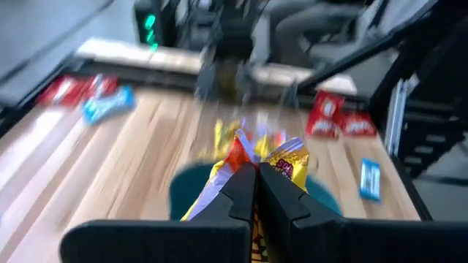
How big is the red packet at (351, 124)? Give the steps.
Physical size ≈ 7.9 cm
Edge pixels: (339, 124), (373, 124)
Size in the image = 373 − 339 = 34 px
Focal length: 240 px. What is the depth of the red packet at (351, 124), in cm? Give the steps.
Distance from the camera = focal length × physical size ÷ size in the image = 240 × 7.9 ÷ 34 = 55.8 cm
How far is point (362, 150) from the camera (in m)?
0.482
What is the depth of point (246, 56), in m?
0.484
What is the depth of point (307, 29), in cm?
185.9
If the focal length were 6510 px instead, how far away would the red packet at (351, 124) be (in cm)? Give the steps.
Distance from the camera = focal length × physical size ÷ size in the image = 6510 × 7.9 ÷ 34 = 1512.6 cm
